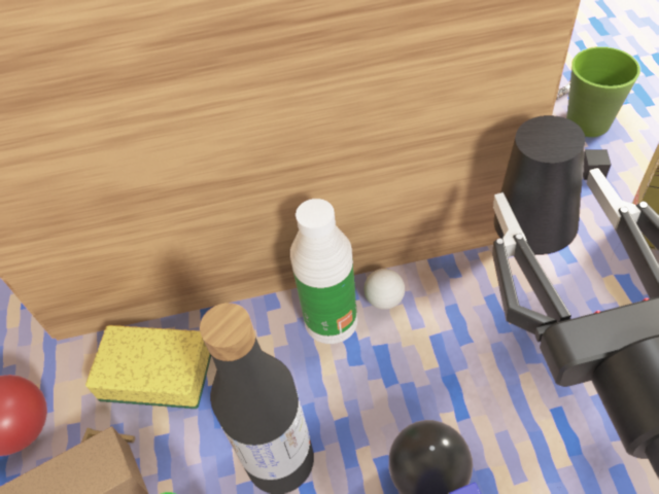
The segment joining pixel (187,291) and the ball near (384,288) has a length of 0.192 metres.
Looking through the camera, the bottle near (323,274) is about 0.541 metres away.
The photo places pixel (187,291) at a depth of 0.642 metres.
In this image, the depth of the cup near (546,182) is roughly 0.496 metres.
Measured point to point, the bottle near (323,274) and the cup near (546,182) are 0.188 metres apart.
